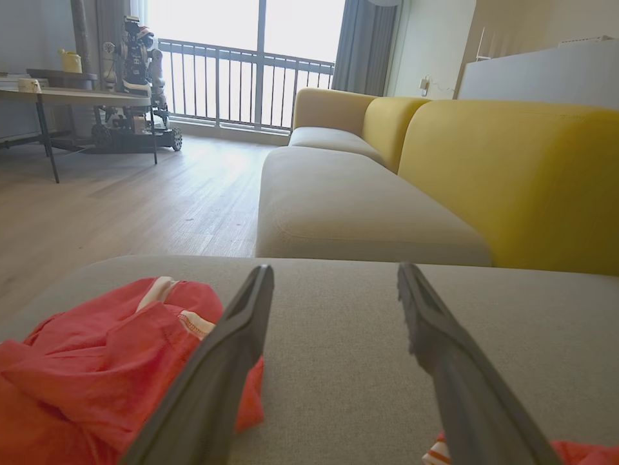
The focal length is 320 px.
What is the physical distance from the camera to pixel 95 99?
187.2cm

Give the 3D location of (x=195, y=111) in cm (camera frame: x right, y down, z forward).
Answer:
(-136.9, -145.4, 394.9)

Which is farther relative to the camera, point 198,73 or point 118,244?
point 198,73

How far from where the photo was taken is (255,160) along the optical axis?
300.5 cm

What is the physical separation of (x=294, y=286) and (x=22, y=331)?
11.32 inches

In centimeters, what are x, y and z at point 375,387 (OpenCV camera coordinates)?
(5.8, 13.6, 26.6)

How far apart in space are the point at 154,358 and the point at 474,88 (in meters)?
1.913

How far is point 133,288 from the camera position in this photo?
34.2cm

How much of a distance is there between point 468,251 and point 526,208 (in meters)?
0.165

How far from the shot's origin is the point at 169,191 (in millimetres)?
1913

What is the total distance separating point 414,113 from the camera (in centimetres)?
174.1

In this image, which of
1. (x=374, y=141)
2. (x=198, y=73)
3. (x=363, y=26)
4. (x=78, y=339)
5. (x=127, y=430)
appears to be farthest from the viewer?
(x=198, y=73)

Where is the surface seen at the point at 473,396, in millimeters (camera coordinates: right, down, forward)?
(32, 32, 57)

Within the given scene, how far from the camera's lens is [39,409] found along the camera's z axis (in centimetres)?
19.6

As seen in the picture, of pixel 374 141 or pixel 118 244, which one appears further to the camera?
pixel 374 141

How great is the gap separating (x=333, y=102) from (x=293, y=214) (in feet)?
7.893

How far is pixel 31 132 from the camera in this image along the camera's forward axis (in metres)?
2.227

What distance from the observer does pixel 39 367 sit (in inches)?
8.11

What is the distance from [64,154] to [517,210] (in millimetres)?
2896

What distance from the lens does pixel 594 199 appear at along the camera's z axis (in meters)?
0.643

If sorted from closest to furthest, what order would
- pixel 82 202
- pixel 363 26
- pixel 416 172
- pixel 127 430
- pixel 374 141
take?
pixel 127 430
pixel 416 172
pixel 82 202
pixel 374 141
pixel 363 26

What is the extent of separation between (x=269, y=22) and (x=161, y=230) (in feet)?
10.508

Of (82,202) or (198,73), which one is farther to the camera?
(198,73)
